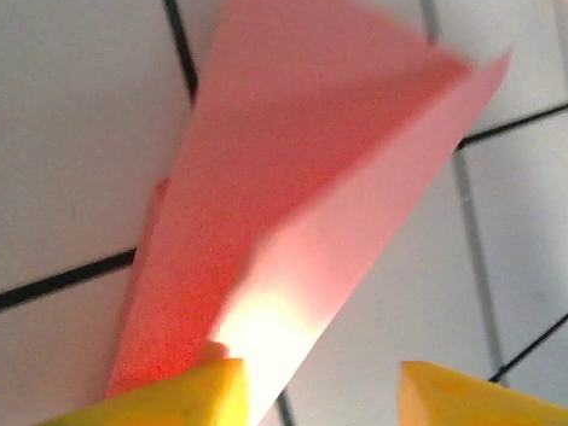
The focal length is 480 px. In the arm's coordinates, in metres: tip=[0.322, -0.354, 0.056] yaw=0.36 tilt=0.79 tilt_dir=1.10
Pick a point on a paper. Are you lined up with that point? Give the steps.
Paper: pixel (331, 115)
Spot straight below the gripper: (227, 342)
Gap right in the image ~ 0.035 m
Gap up in the image ~ 0.066 m
Image right, in the arm's axes = (cos(yaw), sin(yaw)) = (cos(0.36), sin(0.36)) = (0.936, 0.352)
Image up, in the arm's axes = (-sin(yaw), cos(yaw)) = (-0.352, 0.936)
Move = gap right * image right + gap up * image up = 0.035 * (0.936, 0.352) + 0.066 * (-0.352, 0.936) = (0.010, 0.074) m
Goal = tip + move = (0.322, -0.354) + (0.010, 0.074) = (0.332, -0.280) m
Distance to move = sqrt(0.010**2 + 0.074**2) = 0.075 m
Lined up (within 0.02 m)? 0.075 >= 0.02, so no
